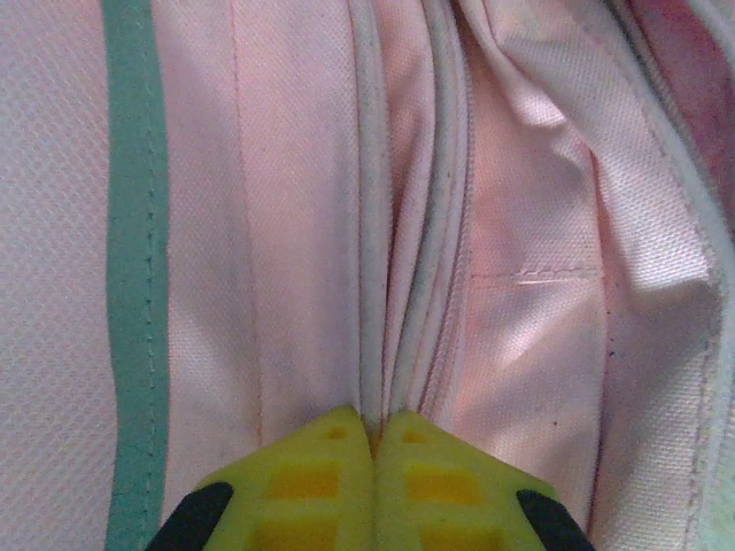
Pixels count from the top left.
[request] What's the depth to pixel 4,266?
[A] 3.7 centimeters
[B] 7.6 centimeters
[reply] B
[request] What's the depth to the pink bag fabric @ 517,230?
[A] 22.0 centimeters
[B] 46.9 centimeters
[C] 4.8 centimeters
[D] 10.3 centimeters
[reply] D
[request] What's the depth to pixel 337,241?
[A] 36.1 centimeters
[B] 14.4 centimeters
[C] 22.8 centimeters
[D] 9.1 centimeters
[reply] D
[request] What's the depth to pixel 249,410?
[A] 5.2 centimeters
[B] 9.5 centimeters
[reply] B
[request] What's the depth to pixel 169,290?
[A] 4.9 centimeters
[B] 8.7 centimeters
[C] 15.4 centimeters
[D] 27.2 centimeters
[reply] B
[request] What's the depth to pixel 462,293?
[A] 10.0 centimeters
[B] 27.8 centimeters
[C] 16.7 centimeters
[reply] A
